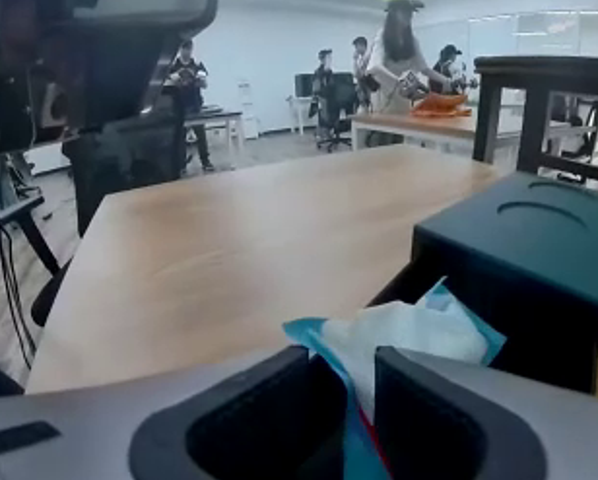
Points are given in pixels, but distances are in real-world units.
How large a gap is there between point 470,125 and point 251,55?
5472 millimetres

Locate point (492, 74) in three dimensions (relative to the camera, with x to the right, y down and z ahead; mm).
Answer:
(503, -431, 596)

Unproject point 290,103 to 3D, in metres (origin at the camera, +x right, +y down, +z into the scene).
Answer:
(-0.242, -2.929, 5.959)

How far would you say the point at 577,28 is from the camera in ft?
8.968

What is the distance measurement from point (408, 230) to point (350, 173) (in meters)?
0.262

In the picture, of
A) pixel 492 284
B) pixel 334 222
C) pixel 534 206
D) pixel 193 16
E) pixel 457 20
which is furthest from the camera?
pixel 457 20

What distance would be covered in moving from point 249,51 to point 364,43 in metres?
2.517

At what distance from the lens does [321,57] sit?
4.576 meters

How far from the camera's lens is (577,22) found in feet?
8.816

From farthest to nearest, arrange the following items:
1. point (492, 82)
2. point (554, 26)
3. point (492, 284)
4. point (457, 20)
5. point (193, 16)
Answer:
point (457, 20) → point (554, 26) → point (492, 82) → point (492, 284) → point (193, 16)

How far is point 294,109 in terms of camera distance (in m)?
6.025

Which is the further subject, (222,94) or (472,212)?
(222,94)

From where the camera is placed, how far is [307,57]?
18.522ft

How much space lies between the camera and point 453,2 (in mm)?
4145

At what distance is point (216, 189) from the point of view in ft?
1.799

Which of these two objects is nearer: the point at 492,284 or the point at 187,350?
the point at 492,284

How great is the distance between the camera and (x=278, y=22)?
514.1 cm

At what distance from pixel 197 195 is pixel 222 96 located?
5.805 meters

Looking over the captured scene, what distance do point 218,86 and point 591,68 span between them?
6.081 meters

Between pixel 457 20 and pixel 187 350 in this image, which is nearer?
pixel 187 350

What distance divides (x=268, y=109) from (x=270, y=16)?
197.1cm

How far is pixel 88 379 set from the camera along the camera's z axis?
0.643ft

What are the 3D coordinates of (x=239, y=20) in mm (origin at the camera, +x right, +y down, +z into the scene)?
(-1305, -4289, 4903)
